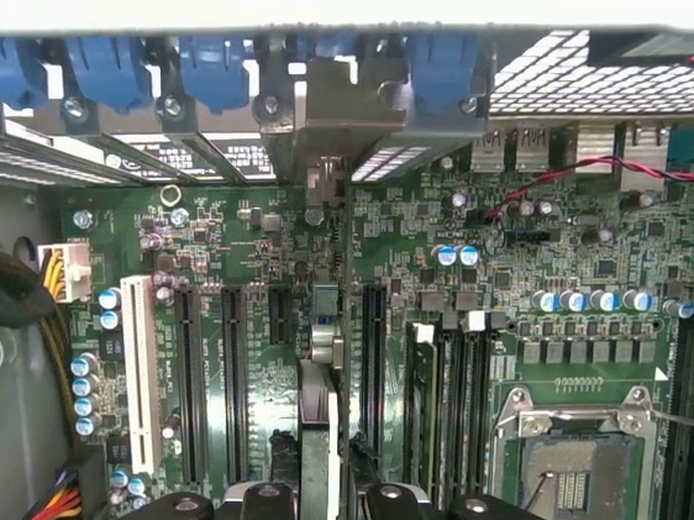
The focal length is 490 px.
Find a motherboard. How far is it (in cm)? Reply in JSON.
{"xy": [498, 352], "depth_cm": 21.9}
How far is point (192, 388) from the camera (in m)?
0.220
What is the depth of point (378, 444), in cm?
22.1
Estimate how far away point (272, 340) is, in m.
0.215
